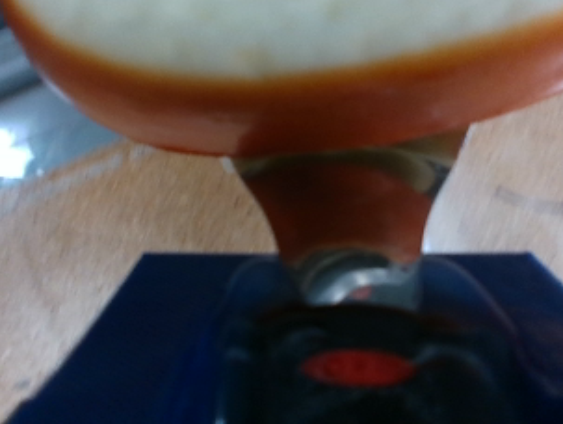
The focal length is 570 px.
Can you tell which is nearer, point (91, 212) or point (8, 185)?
point (8, 185)

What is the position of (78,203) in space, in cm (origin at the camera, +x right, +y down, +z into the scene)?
(-8.5, -0.4, 24.2)

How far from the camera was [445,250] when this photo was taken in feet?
0.811

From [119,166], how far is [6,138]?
0.072 meters

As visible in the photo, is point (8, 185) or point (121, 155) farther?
point (121, 155)

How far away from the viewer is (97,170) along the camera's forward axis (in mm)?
242

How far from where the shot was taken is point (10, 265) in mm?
240

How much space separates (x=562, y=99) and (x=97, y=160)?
203mm

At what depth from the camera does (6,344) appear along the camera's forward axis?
0.240 metres

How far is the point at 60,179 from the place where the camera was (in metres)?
0.241

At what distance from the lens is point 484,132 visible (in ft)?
0.814

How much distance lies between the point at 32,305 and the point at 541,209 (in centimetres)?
22.1

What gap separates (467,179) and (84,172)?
16.4 cm

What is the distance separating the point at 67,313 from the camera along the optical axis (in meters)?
0.241

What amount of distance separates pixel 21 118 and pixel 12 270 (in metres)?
0.094

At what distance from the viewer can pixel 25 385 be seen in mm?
240

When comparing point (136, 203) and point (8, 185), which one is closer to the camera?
point (8, 185)

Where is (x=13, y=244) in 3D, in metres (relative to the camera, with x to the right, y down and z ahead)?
(-0.112, 0.014, 0.241)

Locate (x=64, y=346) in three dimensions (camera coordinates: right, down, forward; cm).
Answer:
(-9.1, 5.6, 24.1)

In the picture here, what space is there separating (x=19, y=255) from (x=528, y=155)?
22.2 cm

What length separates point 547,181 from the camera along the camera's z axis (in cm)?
24.9
